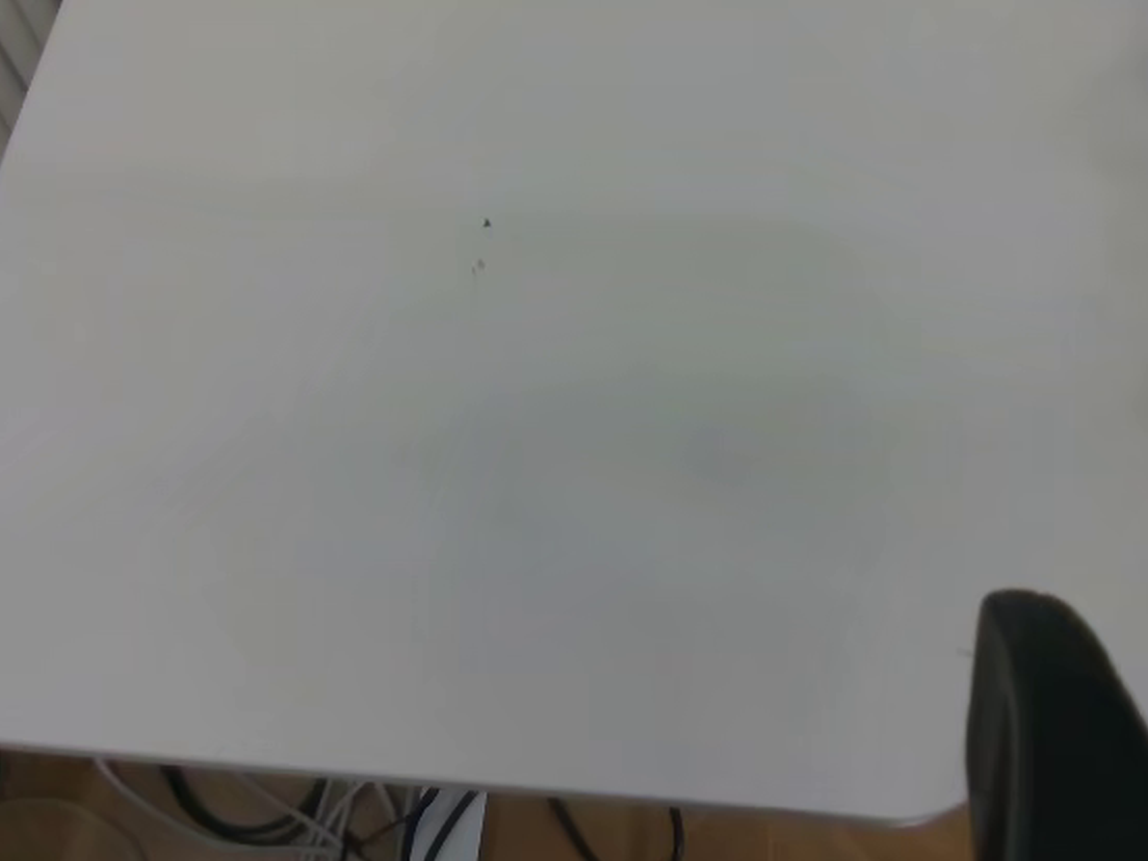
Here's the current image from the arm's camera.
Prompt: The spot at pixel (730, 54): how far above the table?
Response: 0.0cm

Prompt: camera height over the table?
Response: 47.0cm

